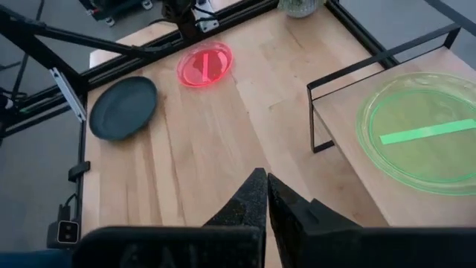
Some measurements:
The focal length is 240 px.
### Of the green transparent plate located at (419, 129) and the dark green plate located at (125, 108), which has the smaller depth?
The green transparent plate.

